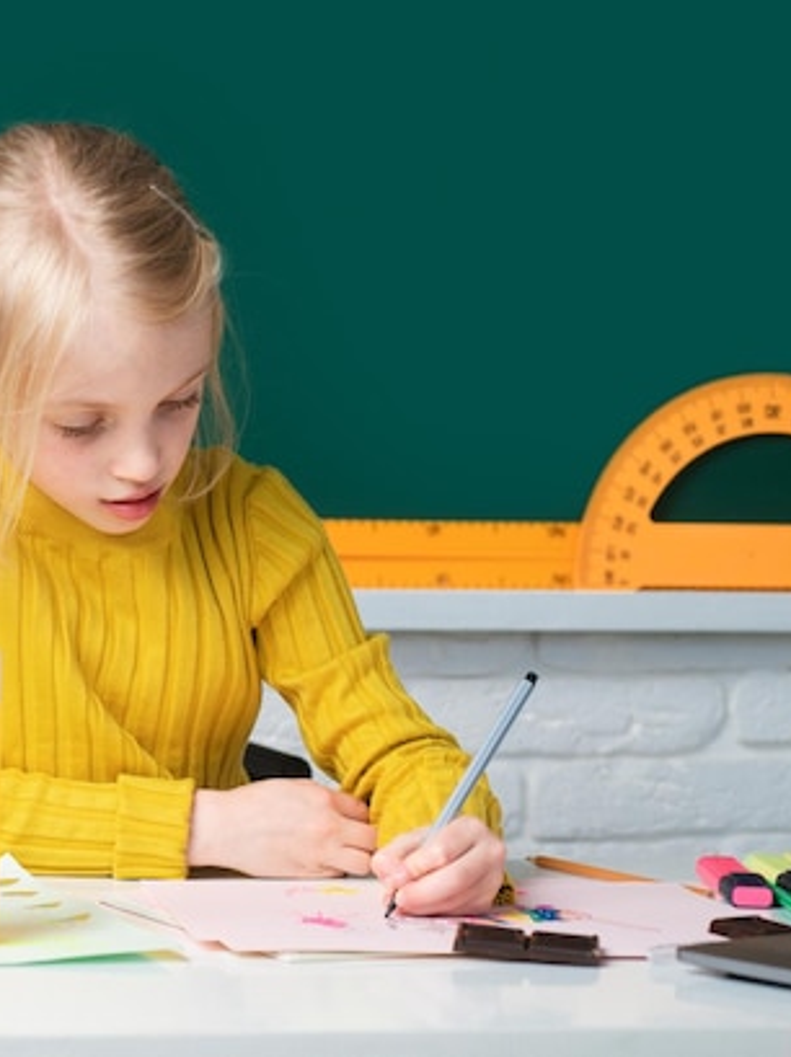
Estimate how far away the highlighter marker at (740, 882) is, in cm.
223.8
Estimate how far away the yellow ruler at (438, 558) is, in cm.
356.6
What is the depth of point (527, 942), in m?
1.98
